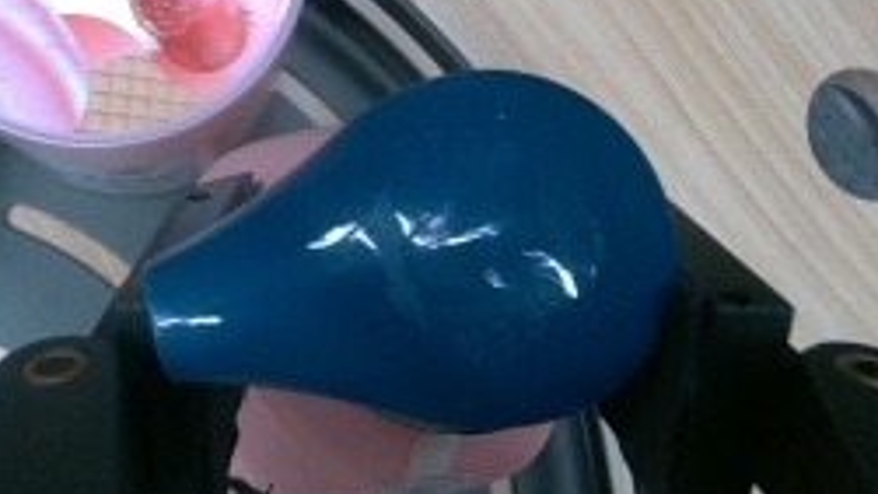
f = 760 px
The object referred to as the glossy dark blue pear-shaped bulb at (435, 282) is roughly 0.053 m long.
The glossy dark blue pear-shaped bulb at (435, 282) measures 0.035 m across.
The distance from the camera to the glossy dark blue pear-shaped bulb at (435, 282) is 0.072 m.
